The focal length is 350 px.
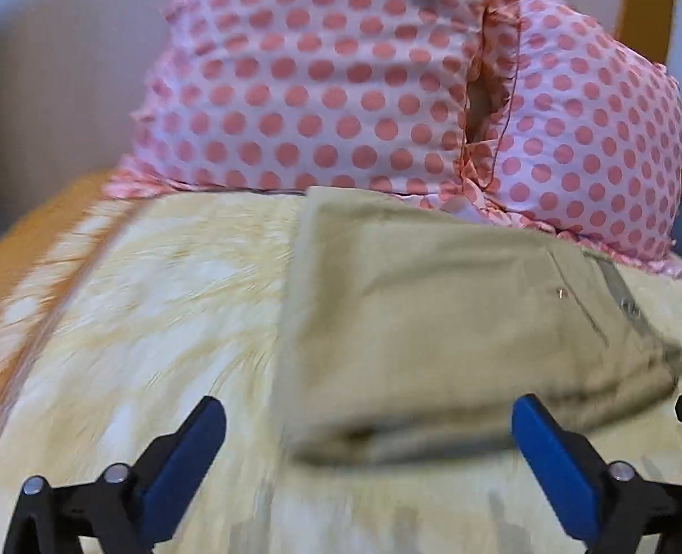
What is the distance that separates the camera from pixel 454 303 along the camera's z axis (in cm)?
24.7

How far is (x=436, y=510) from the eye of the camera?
0.455ft

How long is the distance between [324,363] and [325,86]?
0.329 metres

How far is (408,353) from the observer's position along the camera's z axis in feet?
0.630

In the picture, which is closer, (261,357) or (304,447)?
(304,447)

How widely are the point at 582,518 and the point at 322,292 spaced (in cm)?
19.9

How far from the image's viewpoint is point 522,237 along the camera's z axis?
1.073 feet

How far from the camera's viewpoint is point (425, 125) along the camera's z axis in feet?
1.303

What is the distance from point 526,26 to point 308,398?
56.4cm

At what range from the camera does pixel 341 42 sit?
1.156ft

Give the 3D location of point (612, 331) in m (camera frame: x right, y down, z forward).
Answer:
(0.233, 0.043, 0.231)

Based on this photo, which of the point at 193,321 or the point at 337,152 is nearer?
the point at 193,321

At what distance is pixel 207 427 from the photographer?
0.099m

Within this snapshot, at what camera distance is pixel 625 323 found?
24.3cm

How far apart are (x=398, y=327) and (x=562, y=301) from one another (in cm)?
16.4

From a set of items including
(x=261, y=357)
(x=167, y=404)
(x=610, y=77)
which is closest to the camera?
(x=167, y=404)

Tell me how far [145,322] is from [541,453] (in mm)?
248

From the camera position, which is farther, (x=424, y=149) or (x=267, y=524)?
(x=424, y=149)

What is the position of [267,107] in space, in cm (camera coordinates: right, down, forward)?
(-8.8, -20.0, 37.1)

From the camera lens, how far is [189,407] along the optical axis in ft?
0.571

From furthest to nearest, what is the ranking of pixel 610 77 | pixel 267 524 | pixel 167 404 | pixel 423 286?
pixel 610 77 > pixel 423 286 > pixel 167 404 > pixel 267 524

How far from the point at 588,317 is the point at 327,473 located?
0.251m

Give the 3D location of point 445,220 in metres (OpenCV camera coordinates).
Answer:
(0.103, -0.058, 0.333)
